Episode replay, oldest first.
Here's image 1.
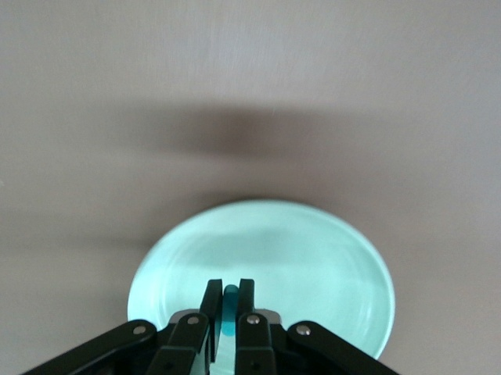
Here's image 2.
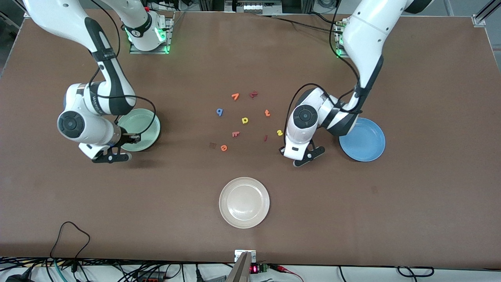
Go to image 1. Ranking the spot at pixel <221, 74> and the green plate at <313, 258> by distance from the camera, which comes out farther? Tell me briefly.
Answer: The green plate at <313, 258>.
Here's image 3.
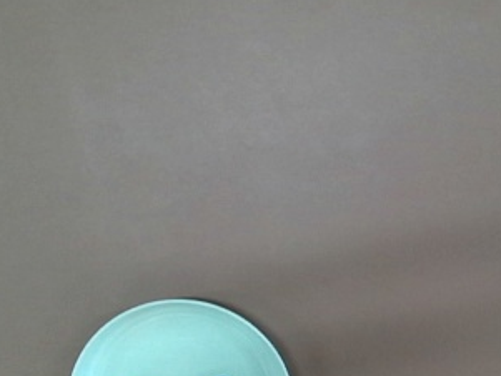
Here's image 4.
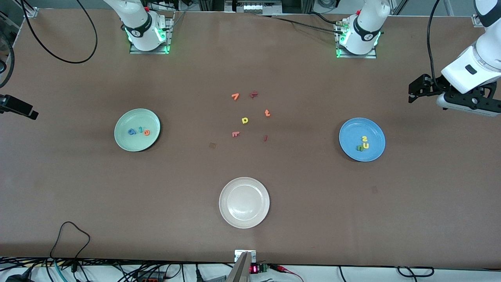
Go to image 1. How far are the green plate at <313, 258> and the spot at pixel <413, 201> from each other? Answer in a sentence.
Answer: I'd say 84 millimetres.
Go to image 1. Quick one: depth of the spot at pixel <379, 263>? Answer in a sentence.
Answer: It's 211 millimetres away.
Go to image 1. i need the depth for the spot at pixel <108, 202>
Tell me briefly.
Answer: Somewhere near 221 millimetres.
